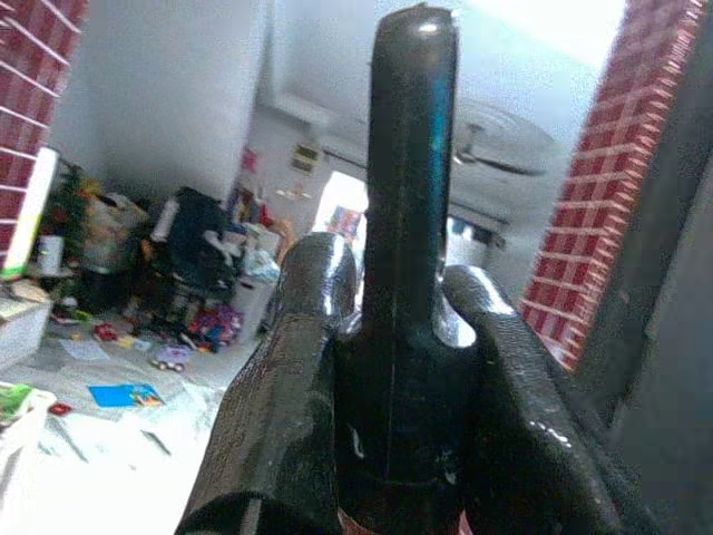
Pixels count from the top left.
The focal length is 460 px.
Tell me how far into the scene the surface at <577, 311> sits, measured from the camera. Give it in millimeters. The depth is 712 millimeters.
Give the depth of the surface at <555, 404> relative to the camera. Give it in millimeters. Approximately 56 millimeters.
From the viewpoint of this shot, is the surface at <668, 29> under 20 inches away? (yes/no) No.
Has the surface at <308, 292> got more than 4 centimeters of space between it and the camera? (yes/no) Yes.
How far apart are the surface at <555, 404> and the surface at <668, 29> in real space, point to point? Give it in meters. My estimate is 0.911 meters.
